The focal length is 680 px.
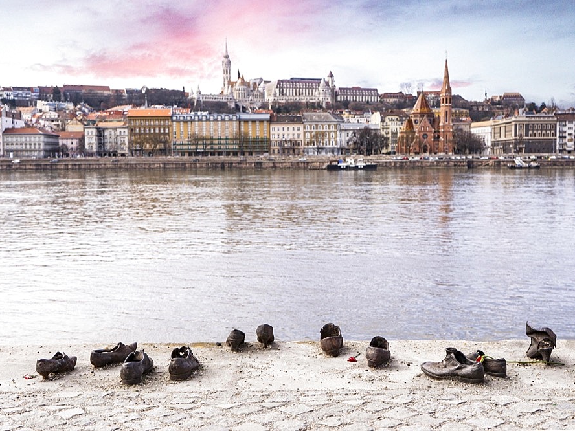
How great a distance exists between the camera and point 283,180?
1804 inches

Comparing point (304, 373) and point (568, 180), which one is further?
point (568, 180)

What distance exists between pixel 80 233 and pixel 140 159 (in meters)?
63.0

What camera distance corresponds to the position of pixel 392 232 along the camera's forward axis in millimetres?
16358

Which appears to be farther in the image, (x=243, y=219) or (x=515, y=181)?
(x=515, y=181)

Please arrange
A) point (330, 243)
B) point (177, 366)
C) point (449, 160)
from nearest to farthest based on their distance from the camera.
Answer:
point (177, 366) → point (330, 243) → point (449, 160)

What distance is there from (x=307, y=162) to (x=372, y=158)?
303 inches

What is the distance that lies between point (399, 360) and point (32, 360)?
3.00 m

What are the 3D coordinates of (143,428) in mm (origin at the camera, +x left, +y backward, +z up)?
(869, -4133, -1288)

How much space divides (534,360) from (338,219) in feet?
47.0

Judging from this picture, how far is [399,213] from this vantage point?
70.1 feet

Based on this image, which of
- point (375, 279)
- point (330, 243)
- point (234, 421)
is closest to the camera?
point (234, 421)

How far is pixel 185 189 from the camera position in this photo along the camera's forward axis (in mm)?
36889

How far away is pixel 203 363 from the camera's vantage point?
216 inches

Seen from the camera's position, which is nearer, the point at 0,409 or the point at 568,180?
the point at 0,409

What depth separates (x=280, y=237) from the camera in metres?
15.4

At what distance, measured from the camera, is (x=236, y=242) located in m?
14.6

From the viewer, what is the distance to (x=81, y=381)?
5079 millimetres

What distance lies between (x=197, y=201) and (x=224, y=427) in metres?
23.4

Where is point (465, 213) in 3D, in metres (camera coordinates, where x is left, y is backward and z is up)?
(-5.51, -21.02, 0.05)

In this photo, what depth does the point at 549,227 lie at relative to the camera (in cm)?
1726

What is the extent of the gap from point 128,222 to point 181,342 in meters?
12.7

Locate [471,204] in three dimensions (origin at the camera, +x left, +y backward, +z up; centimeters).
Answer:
(-669, -2469, 39)
